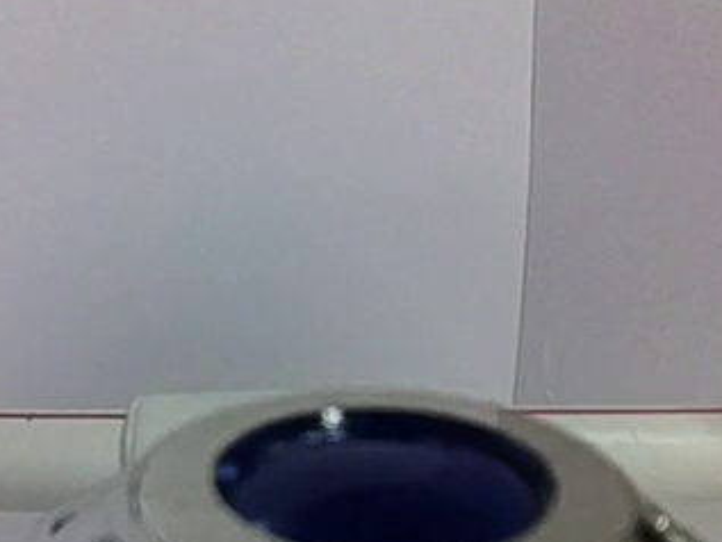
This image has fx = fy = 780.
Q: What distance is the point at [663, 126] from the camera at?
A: 0.714 meters
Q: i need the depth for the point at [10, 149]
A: 0.513 meters
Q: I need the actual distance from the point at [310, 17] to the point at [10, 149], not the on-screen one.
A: 0.281 meters
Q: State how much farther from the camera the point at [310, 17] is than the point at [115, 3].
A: 0.109 meters
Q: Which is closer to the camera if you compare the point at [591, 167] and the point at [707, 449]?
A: The point at [707, 449]
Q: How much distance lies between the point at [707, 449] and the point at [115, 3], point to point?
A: 0.521 meters
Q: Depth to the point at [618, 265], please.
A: 0.770 meters
